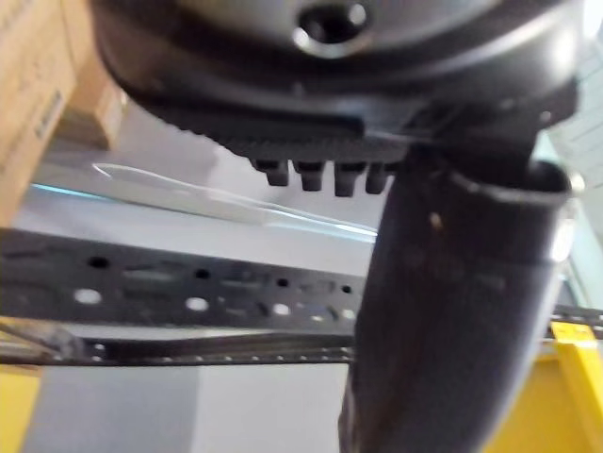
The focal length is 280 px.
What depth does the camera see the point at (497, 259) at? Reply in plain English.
Along the camera's viewing axis, the point at (497, 259) is 0.049 meters out.
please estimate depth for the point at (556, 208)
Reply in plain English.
The estimated depth of the point at (556, 208) from the camera is 0.048 meters.
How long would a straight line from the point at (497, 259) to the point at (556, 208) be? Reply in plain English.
The point at (556, 208) lies at a distance from the point at (497, 259) of about 0.013 meters.
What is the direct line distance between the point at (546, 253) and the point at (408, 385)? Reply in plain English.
The vector from the point at (546, 253) to the point at (408, 385) has a length of 0.038 meters.
